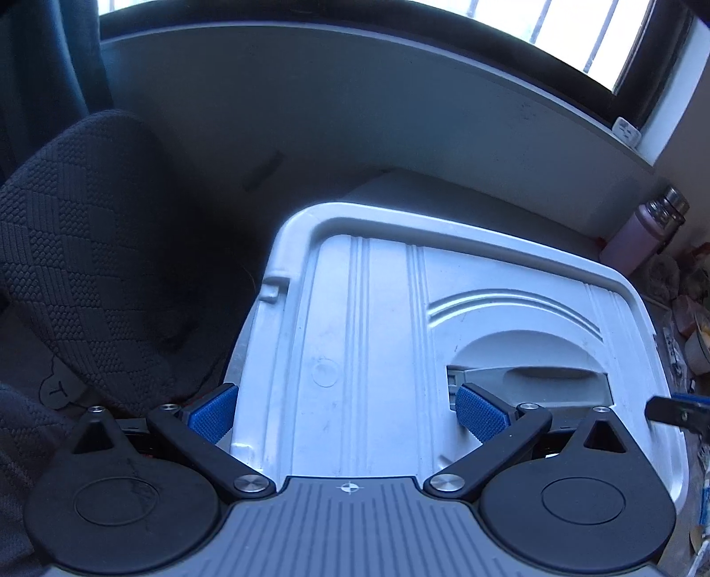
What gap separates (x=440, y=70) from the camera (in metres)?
0.432

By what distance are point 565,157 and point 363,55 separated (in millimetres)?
408

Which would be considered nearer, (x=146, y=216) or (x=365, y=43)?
(x=365, y=43)

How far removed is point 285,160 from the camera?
2.000ft

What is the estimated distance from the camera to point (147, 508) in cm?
4.9

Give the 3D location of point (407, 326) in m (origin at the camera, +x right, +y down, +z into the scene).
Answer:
(0.025, 0.009, 0.173)

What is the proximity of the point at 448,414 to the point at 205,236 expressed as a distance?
70.7 cm

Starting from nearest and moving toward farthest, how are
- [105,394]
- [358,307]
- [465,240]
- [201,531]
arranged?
1. [201,531]
2. [358,307]
3. [465,240]
4. [105,394]

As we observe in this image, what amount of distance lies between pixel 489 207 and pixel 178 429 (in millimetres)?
643

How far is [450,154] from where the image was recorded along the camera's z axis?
55.6 cm

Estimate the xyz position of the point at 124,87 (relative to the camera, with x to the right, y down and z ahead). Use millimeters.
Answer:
(-483, -456, 449)

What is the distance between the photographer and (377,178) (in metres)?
0.570

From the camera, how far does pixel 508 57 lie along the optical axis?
484 millimetres

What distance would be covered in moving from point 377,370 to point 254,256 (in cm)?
72.2

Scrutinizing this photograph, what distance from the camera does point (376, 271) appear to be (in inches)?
7.41

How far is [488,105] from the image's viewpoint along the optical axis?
46.5cm

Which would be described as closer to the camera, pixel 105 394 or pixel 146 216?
pixel 105 394
